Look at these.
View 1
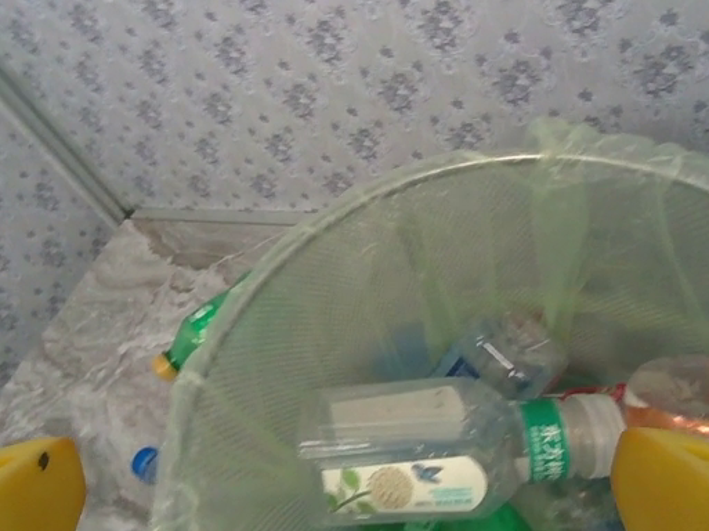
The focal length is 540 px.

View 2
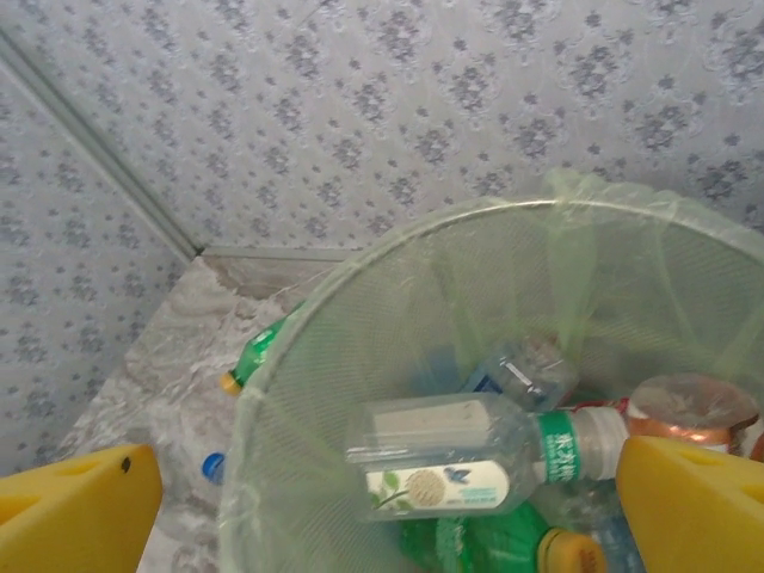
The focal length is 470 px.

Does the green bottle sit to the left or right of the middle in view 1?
left
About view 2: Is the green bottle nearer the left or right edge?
left
